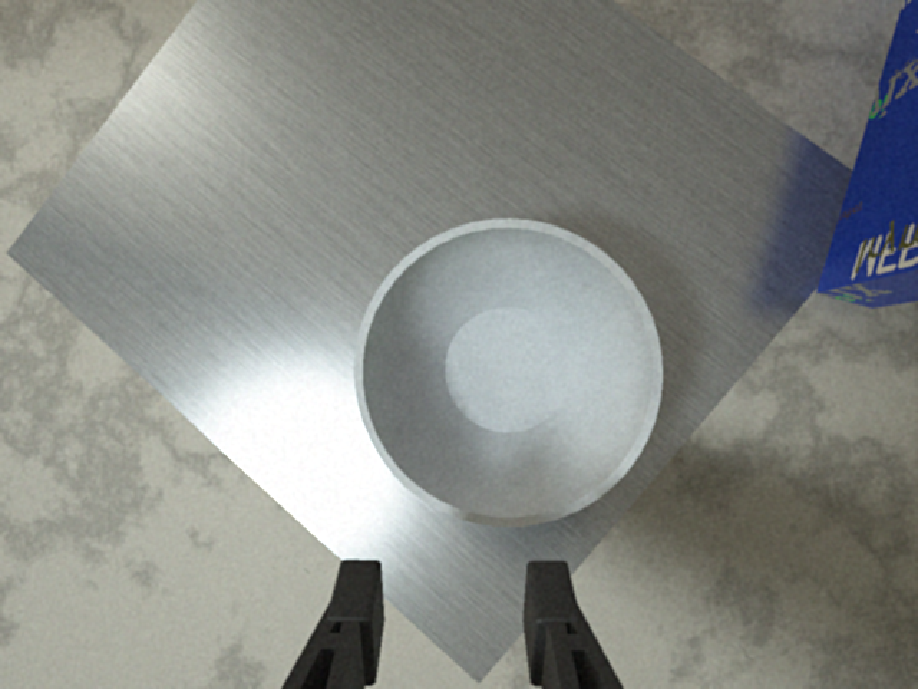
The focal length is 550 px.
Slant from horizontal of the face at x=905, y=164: 90 degrees
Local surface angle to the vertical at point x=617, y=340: 28 degrees
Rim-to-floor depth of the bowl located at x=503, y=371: 1.6 inches
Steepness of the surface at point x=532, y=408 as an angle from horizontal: 0 degrees
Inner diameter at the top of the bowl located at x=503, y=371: 3.6 inches
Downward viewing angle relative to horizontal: 83 degrees
